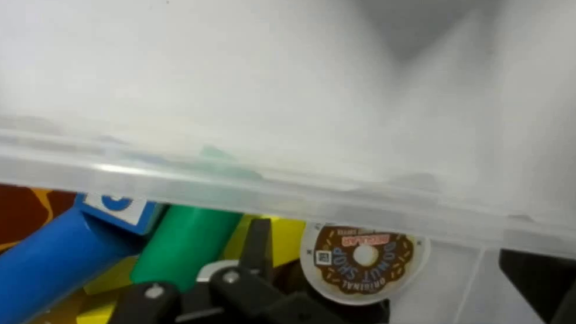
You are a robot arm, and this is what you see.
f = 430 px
Question: The lunchbox at x=342, y=206 and the spot at x=383, y=272: which of them is farther from the lens?
Answer: the spot at x=383, y=272

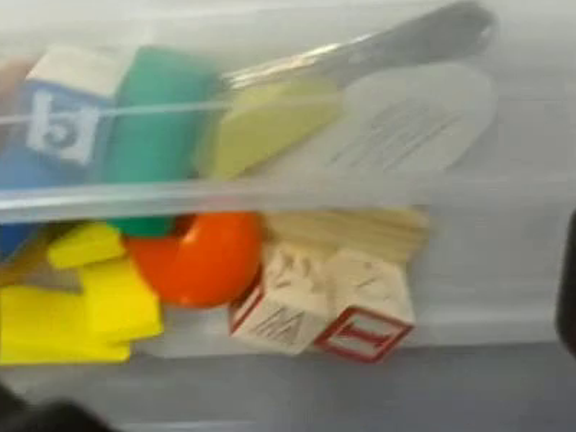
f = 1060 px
Question: The spot at x=154, y=210 and the spot at x=464, y=26: which of them is farther from the lens?
Answer: the spot at x=464, y=26

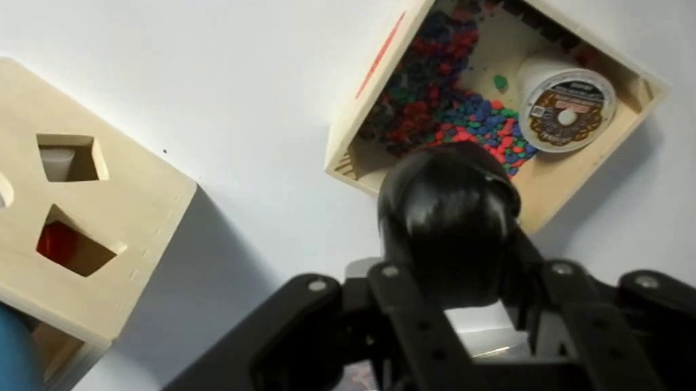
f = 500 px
Question: The white cup at x=558, y=101 and the spot at x=235, y=249: which of them is farther from the lens?
Answer: the spot at x=235, y=249

